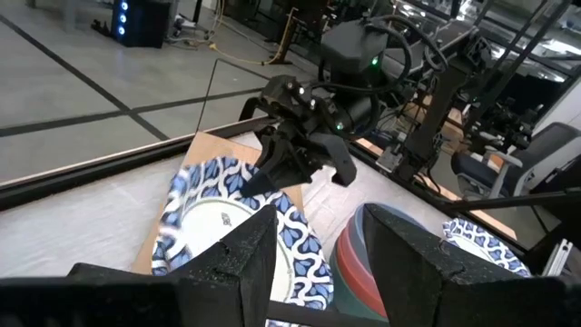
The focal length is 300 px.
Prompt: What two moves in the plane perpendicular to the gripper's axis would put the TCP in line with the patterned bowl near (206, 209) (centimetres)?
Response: 10.8 cm left, 10.1 cm down.

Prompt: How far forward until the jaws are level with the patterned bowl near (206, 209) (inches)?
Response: Around 7.6 in.

